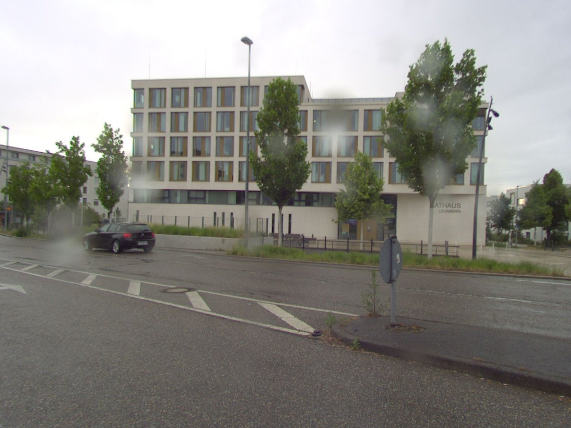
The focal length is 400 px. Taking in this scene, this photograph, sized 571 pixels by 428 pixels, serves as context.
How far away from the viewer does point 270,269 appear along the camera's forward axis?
12.7 m

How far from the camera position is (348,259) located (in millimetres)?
14665

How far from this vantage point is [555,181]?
6966 cm

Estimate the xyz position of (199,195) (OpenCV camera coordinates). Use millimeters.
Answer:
(-11716, -2433, 54770)

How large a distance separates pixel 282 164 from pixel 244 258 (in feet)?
13.9

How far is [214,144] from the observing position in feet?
176

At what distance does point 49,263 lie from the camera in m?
15.0

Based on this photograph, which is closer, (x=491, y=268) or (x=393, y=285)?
(x=393, y=285)

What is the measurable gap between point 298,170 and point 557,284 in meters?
11.0

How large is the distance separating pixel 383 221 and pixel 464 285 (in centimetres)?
1881

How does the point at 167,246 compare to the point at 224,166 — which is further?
the point at 224,166

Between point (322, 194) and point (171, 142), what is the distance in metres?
21.9

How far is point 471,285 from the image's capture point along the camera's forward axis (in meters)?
9.16

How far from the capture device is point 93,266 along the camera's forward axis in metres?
14.0

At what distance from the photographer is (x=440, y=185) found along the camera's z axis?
1488 centimetres

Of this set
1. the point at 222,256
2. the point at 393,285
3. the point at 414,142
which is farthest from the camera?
the point at 222,256

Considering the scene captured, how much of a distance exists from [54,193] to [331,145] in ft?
103

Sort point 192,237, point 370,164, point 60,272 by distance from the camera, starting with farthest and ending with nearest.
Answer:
point 370,164 → point 192,237 → point 60,272

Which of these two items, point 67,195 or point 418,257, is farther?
point 67,195

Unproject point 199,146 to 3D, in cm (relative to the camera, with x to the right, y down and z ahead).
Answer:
(-1269, -978, 5949)

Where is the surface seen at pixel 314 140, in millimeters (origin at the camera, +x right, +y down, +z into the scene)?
(3826, -9224, 51796)

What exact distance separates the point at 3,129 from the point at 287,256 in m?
35.6

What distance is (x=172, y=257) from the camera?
697 inches
